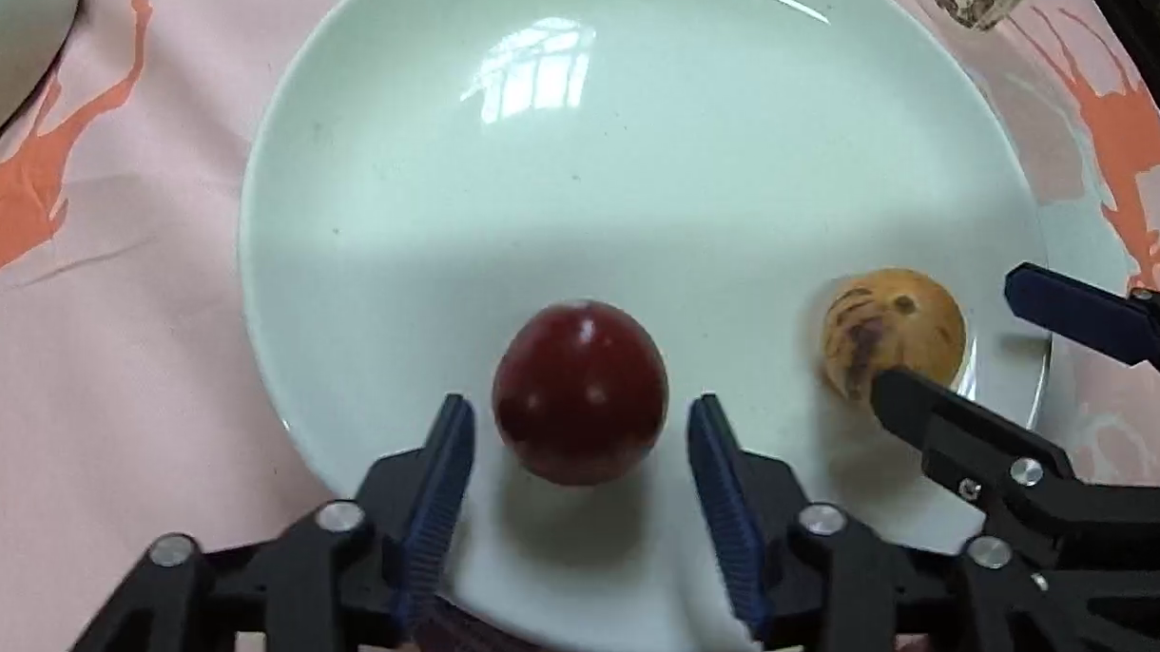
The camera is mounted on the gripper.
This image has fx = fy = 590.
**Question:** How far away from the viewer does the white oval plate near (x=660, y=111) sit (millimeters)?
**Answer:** From where the picture was taken, the white oval plate near (x=660, y=111) is about 195 millimeters away.

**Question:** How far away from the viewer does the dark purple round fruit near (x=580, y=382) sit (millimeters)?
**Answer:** From where the picture was taken, the dark purple round fruit near (x=580, y=382) is about 113 millimeters away.

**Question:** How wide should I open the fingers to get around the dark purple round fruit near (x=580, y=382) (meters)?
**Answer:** To fit around the dark purple round fruit near (x=580, y=382), the fingers should spread 0.037 meters.

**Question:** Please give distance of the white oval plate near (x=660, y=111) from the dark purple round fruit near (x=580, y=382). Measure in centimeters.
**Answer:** The segment joining the white oval plate near (x=660, y=111) and the dark purple round fruit near (x=580, y=382) has a length of 11.4 centimeters.

